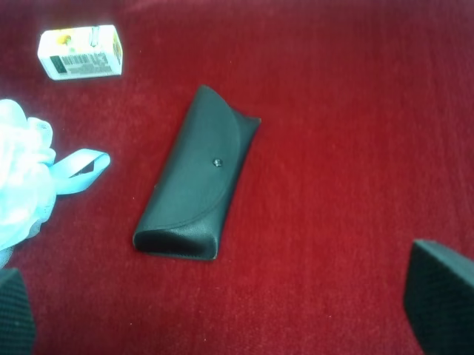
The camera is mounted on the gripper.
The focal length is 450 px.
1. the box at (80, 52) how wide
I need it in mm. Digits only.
52
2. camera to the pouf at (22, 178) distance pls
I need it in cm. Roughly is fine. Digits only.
35
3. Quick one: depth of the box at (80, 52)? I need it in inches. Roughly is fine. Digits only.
18
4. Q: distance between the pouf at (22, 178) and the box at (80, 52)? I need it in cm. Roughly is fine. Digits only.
18
